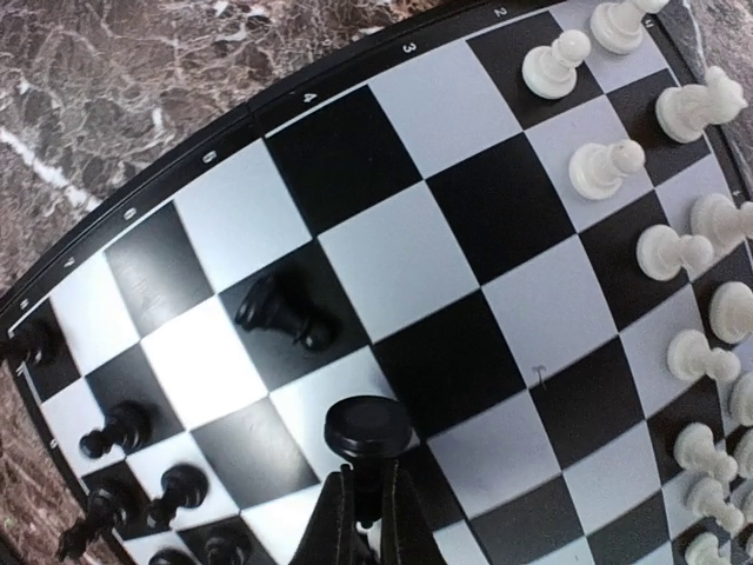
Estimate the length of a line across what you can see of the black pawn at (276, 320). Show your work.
True size ≈ 2.1 cm
Endpoints: (247, 293), (310, 351)
Apparent size = sqrt((310 - 247)^2 + (351 - 293)^2) = 86 px
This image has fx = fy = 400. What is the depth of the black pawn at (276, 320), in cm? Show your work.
Depth = focal length * true size / apparent size = 400 * 2.1 / 86 = 9.8 cm
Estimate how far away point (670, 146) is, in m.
0.095
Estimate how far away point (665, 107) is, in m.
0.090
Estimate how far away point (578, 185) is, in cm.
9.6
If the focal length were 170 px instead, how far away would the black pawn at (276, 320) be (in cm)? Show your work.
Depth = focal length * true size / apparent size = 170 * 2.1 / 86 = 4.2 cm
